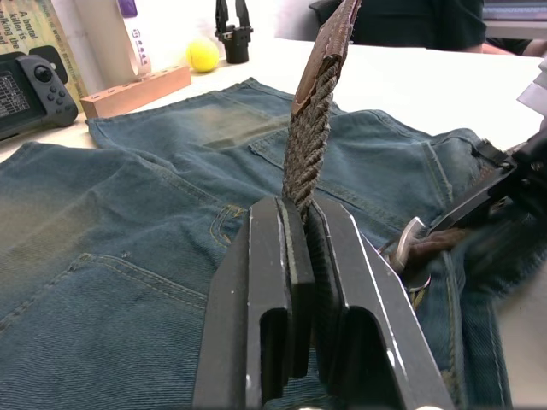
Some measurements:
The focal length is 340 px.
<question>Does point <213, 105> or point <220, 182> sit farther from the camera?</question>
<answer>point <213, 105></answer>
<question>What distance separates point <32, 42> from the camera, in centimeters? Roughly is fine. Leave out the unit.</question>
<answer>48</answer>
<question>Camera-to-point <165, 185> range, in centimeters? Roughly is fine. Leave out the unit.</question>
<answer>30</answer>
